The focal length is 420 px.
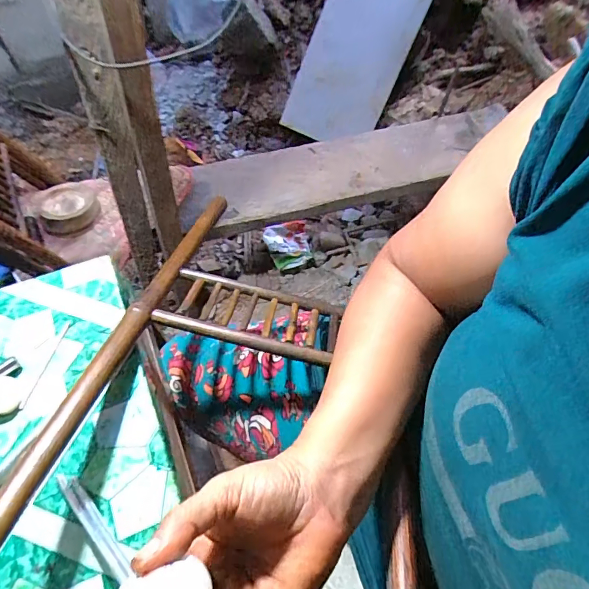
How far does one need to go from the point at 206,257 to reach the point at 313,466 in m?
0.889

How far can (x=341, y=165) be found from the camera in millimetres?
925

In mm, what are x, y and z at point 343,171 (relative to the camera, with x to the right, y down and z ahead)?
(107, -268, 920)

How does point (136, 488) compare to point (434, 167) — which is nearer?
point (136, 488)

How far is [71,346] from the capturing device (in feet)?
1.323

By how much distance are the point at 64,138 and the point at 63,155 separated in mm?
65

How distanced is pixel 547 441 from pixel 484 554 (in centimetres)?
7.8

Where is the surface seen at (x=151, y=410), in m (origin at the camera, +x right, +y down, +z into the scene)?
(-0.129, 0.105, 0.378)

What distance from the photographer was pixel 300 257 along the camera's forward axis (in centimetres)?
106.3

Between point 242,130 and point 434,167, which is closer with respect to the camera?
point 434,167

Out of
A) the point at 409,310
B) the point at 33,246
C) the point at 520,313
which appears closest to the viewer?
the point at 520,313

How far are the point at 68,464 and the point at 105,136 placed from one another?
42.7 cm

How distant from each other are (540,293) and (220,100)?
118.0 centimetres

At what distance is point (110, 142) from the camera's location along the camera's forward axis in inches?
22.81

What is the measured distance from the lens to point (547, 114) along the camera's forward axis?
201mm

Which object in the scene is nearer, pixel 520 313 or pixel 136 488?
pixel 520 313

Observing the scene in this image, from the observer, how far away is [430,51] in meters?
1.210

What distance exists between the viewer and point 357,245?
111.7cm

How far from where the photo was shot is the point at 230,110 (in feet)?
3.868

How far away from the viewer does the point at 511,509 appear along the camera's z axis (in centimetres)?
21.5

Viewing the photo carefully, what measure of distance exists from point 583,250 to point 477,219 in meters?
0.135

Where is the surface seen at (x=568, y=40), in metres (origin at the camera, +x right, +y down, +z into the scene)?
(0.705, -0.655, 1.095)

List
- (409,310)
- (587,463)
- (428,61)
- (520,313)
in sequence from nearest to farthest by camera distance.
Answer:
(587,463) < (520,313) < (409,310) < (428,61)
